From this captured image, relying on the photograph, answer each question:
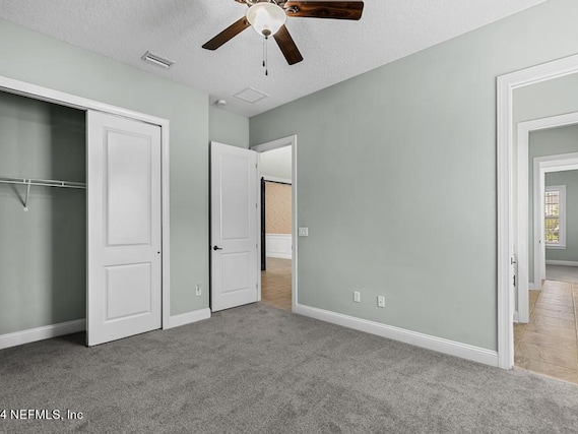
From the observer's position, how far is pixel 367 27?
263cm

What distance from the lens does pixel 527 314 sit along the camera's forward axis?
3636 millimetres

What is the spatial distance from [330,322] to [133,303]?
224 centimetres

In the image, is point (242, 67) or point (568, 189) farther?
point (568, 189)

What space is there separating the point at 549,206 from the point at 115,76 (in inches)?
411

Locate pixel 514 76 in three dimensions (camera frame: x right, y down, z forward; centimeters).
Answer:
(183, -113, 247)

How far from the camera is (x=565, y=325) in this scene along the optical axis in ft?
11.3

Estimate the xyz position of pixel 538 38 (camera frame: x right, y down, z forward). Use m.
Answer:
(1.94, -1.39, 2.37)

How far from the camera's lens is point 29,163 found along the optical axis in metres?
3.18

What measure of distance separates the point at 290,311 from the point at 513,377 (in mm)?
2509

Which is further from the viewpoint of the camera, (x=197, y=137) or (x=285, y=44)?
(x=197, y=137)

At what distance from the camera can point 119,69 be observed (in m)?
3.27

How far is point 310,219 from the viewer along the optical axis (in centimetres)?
400

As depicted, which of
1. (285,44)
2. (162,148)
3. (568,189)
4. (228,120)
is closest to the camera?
(285,44)

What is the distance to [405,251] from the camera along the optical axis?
122 inches

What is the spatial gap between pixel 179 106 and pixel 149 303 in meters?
2.35

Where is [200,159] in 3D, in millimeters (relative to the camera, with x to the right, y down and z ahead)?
(-1131, -742, 3953)

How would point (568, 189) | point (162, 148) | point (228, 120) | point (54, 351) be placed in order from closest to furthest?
point (54, 351) → point (162, 148) → point (228, 120) → point (568, 189)

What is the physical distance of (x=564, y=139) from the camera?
512cm

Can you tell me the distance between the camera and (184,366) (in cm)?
259

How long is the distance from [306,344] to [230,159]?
268 cm

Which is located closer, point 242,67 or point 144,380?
point 144,380

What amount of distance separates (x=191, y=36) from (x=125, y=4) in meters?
0.56
